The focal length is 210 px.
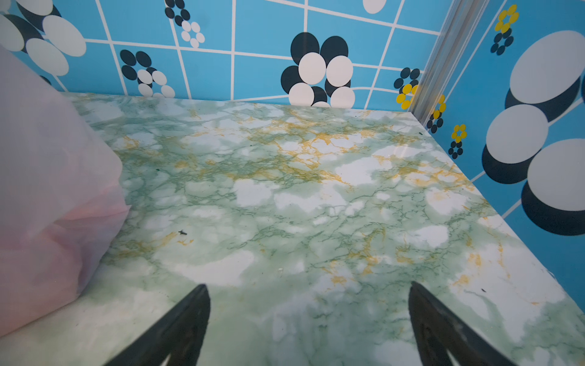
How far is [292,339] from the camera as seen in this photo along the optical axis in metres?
0.148

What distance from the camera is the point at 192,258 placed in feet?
0.591

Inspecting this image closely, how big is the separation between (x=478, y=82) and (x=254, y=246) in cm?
42.8

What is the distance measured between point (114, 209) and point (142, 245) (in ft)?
0.162

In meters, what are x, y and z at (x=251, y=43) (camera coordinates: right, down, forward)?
(-0.104, -0.229, 0.371)

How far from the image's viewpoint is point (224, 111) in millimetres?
360

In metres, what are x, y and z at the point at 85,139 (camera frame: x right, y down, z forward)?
(-0.145, -0.023, 0.132)

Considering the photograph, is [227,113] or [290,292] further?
[227,113]

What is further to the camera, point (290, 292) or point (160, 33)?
point (160, 33)

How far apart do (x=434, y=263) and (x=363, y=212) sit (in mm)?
81

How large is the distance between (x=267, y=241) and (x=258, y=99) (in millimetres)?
324

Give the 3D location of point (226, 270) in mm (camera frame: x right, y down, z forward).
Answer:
(-71, 75, 177)

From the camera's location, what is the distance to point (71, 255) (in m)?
0.146

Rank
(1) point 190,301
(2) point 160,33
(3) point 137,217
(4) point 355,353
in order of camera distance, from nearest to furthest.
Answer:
(1) point 190,301
(4) point 355,353
(3) point 137,217
(2) point 160,33

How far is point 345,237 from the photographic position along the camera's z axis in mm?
211

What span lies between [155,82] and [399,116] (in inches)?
19.08

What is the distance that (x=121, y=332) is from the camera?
14.2cm

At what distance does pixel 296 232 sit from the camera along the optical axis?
208 millimetres

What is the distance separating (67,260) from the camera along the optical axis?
142 mm

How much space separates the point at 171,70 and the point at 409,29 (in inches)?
17.67

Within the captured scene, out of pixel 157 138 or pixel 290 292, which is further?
pixel 157 138

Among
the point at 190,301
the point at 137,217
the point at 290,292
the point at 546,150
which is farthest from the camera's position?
the point at 546,150

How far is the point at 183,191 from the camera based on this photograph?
0.755ft
